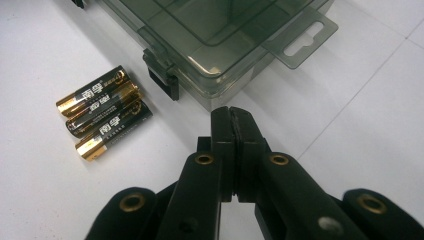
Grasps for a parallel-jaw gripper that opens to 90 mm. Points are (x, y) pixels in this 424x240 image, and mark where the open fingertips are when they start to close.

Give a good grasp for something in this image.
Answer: [[75, 72], [148, 160]]

